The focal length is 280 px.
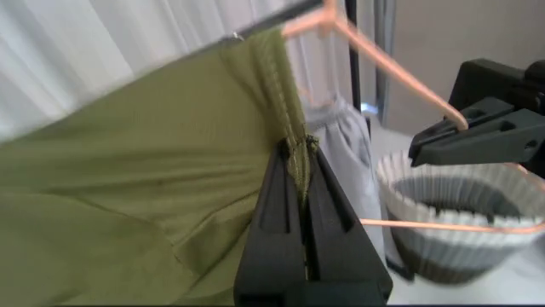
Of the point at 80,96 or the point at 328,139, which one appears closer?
the point at 328,139

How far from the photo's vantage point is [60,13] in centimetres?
79.5

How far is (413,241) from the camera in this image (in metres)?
0.93

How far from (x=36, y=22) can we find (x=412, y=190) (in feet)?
4.22

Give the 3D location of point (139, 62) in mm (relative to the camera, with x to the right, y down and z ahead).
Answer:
(-460, -326, 981)

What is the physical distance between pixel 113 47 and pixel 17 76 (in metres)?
0.27

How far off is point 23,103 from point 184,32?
1.837 feet

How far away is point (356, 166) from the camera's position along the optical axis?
20.94 inches

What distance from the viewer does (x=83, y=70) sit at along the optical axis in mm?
881

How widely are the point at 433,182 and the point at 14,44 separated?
1.34 metres

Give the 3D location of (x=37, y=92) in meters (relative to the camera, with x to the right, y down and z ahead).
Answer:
(-0.691, -0.185, 0.823)

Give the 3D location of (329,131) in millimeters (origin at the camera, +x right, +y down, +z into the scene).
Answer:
(112, -42, 508)

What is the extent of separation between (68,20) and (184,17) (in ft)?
1.21

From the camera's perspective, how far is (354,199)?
587mm

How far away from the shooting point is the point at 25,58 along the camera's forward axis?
2.558ft

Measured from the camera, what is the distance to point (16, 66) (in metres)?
0.77

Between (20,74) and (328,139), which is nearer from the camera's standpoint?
(328,139)

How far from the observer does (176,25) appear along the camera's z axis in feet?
3.34

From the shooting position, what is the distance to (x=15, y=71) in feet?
2.55

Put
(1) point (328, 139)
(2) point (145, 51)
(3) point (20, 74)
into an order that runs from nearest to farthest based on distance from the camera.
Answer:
(1) point (328, 139) → (3) point (20, 74) → (2) point (145, 51)

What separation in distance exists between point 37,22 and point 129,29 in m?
0.24

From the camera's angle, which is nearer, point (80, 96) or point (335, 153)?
point (335, 153)

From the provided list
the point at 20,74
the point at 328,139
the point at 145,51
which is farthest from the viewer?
the point at 145,51
